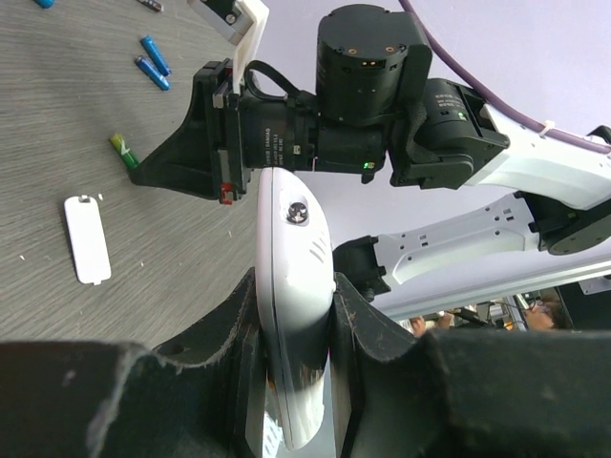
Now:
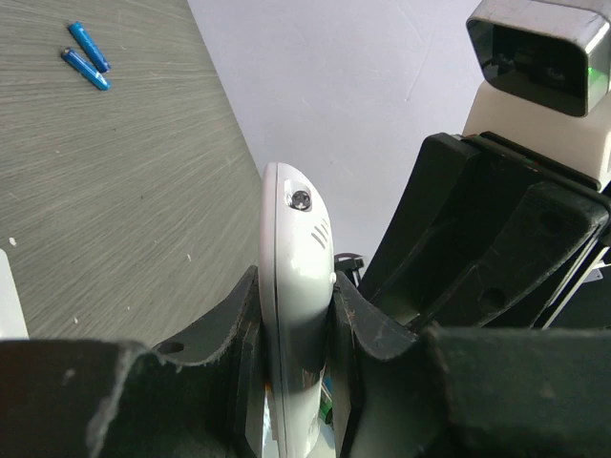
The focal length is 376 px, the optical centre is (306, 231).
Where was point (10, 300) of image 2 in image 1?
[99, 237]
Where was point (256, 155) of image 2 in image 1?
hidden
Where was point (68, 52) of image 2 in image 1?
[140, 59]
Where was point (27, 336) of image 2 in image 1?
[109, 266]
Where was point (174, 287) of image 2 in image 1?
[217, 255]
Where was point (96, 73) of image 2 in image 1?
[161, 76]
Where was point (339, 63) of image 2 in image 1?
hidden
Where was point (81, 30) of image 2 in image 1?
[150, 42]
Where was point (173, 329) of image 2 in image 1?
[215, 289]
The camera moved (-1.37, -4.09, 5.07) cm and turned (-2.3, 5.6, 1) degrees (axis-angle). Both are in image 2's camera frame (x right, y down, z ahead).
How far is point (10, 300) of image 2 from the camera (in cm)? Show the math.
Match in image 1: (99, 237)
Lens distortion: small
Corrected for the turn = (99, 237) rotated by (2.3, -5.6, -1) degrees = (48, 226)
Parallax in y = 226 - 300 = -74 px
Pixels from centre = 226 - 231 = -5 px
Depth = (focal length * move down - pixels from centre * move ahead) / parallax = (376 * (-4.09) - (-5) * 5.07) / (-74) = (-1537.84 - (-25.35)) / (-74) = -1512.49 / (-74) = 20.4 cm
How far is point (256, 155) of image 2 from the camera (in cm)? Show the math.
Match in image 1: hidden, so can't triangulate
Depth ~ 73.6 cm
